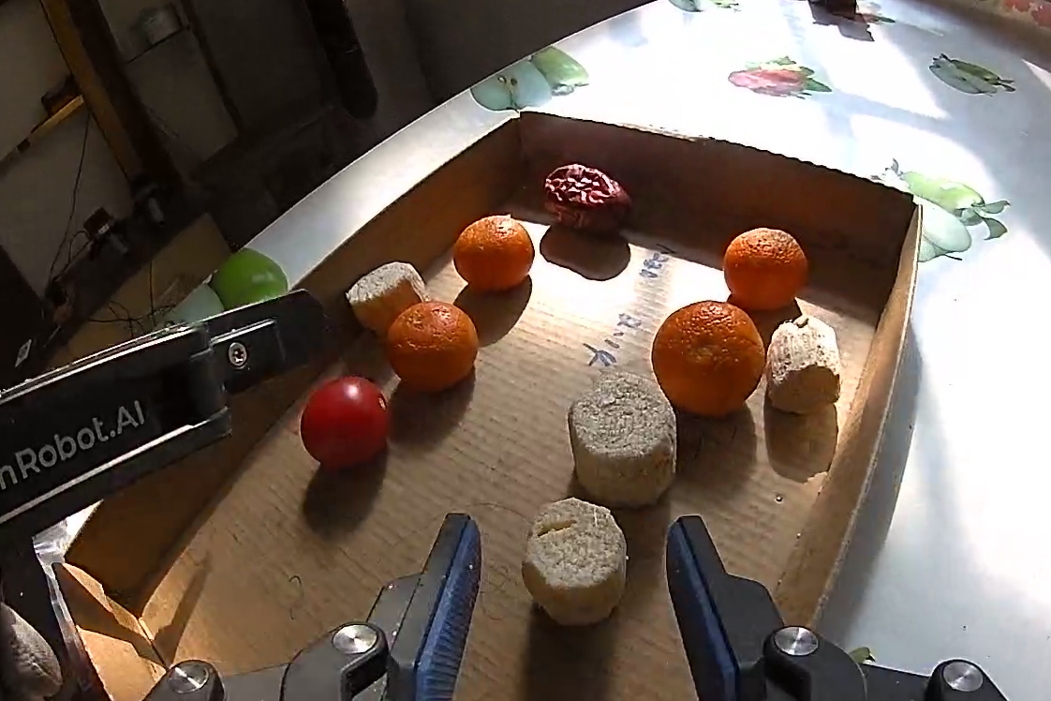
Prompt: Looking at this photo, is the tan round chunk at [575, 546] or the red date at [585, 200] farther from where the picture was taken? Return JSON.
Response: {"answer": "red date"}

Prompt: Give me the direct distance from the red date at [585, 200] to the tan round chunk at [575, 546]. I need it in m. A rough figure will do. Return JSON.
Response: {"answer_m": 0.16}

